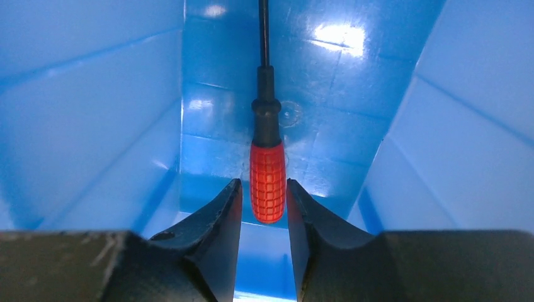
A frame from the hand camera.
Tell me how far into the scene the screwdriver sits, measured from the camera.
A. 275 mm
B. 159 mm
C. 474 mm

B.

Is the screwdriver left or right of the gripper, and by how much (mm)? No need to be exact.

Right: 1 mm

